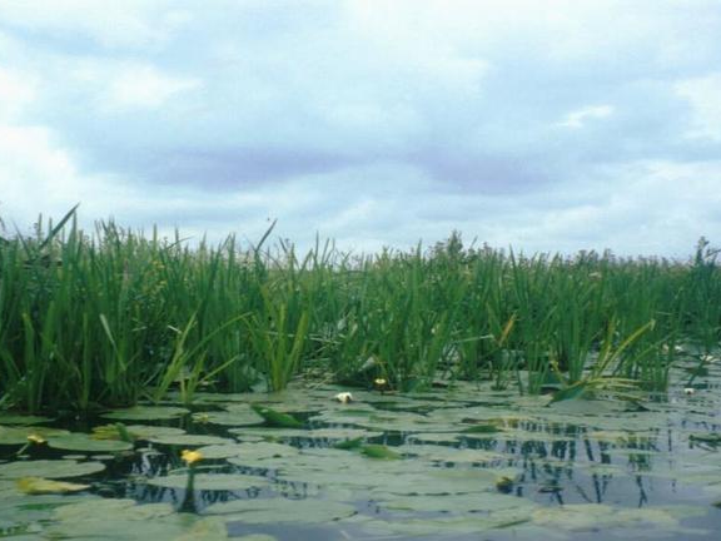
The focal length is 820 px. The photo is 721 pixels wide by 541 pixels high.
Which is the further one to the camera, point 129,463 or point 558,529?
point 129,463

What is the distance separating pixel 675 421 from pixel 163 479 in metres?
1.70

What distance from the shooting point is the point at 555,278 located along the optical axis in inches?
193

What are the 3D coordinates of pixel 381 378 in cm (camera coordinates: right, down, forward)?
(8, 45, 341)

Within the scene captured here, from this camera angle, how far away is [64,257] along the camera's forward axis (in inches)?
102

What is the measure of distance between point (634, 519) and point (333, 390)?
1871mm

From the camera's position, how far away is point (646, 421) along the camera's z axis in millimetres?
2628

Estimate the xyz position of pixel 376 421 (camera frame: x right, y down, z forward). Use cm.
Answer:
(5, 46, 252)

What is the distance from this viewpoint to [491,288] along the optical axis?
389 centimetres

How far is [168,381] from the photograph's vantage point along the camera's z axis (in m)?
2.74

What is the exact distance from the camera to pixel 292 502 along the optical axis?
154 centimetres

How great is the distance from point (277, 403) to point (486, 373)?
4.58 feet

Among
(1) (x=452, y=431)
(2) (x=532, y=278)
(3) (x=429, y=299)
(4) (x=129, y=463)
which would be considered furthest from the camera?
(2) (x=532, y=278)

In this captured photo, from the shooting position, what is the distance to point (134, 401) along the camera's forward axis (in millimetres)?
2706

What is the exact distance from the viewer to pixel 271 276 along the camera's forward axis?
175 inches

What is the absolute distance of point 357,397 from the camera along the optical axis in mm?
3105

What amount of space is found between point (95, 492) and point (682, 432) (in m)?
1.70

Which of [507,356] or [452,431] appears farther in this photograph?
[507,356]

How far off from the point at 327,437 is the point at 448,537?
0.90 m

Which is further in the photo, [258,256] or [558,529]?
[258,256]

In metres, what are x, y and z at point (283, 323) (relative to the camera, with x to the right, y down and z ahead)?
(-0.30, 0.21, 3.16)

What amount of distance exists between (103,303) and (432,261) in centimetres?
285

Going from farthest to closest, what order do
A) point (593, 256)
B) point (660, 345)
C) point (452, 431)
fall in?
point (593, 256)
point (660, 345)
point (452, 431)
